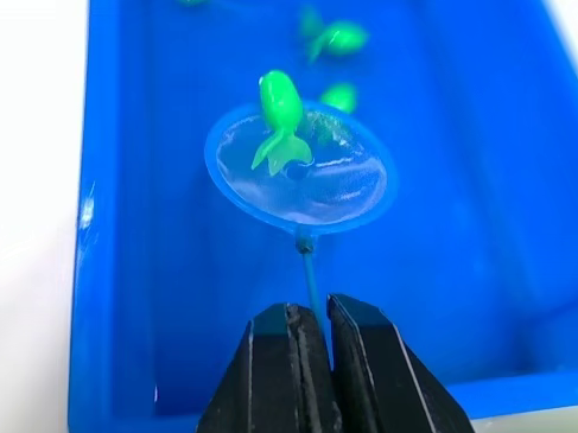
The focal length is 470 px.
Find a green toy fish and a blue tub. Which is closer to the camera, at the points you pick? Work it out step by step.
Green toy fish: at (343, 38), depth ~ 24.6 cm
Blue tub: at (512, 261), depth ~ 22.0 cm
Comparison: 22.0 < 24.6
Closer to the camera: blue tub
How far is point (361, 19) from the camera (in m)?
0.268
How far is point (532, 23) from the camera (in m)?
0.205
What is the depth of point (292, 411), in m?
0.061
